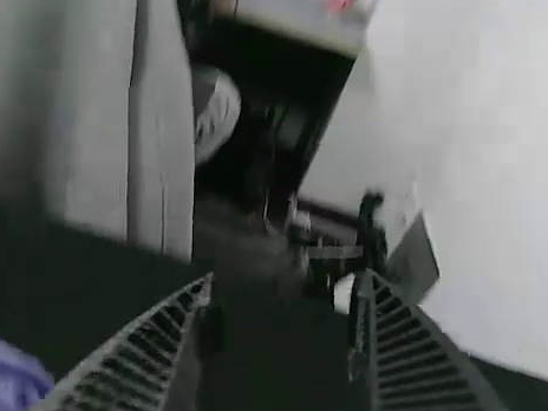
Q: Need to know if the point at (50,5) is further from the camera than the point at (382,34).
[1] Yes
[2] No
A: 2
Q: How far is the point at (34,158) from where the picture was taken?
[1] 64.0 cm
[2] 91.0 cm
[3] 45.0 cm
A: 1
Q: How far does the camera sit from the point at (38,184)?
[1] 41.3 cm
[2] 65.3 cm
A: 2
